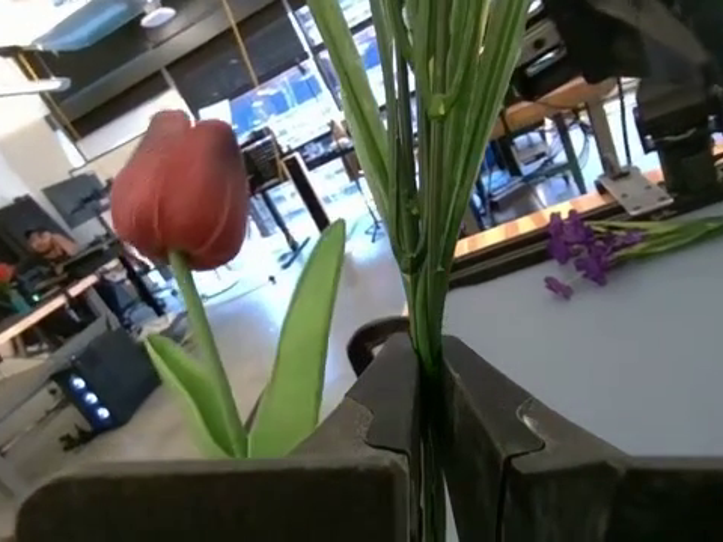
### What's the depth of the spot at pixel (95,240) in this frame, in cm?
Around 395.2 centimeters

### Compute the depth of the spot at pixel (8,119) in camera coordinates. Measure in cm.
Around 441.1 centimeters

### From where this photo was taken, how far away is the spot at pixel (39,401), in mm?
Around 3155 millimeters

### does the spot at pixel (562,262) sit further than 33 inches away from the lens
No

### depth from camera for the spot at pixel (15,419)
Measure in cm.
Around 300.7 centimeters

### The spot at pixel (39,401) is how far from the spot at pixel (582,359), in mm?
Around 3604 millimeters

